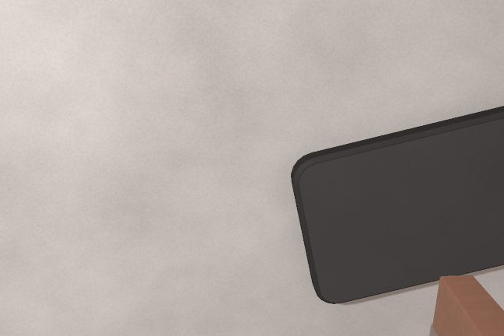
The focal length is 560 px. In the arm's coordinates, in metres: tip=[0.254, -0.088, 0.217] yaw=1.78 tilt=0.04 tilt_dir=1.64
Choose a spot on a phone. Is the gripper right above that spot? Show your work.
Phone: at (426, 201)
Going straight down, the gripper lands at: (192, 92)
Offset right in the picture ≈ 0.090 m
Offset up in the picture ≈ -0.045 m
Picture right, in the arm's axes = (cos(yaw), sin(yaw)) = (cos(1.78), sin(1.78)) = (-0.208, 0.978)
Picture up, in the arm's axes = (-sin(yaw), cos(yaw)) = (-0.978, -0.208)
Move = offset right × picture right + offset up × picture up = 0.090 × (-0.208, 0.978) + (-0.045) × (-0.978, -0.208) = (0.025, 0.097) m
Goal = tip + move = (0.254, -0.088) + (0.025, 0.097) = (0.279, 0.009) m
Distance to move = √(0.025² + 0.097²) = 0.100 m
Lined up (within 0.02 m)? 0.100 ≥ 0.02, so no
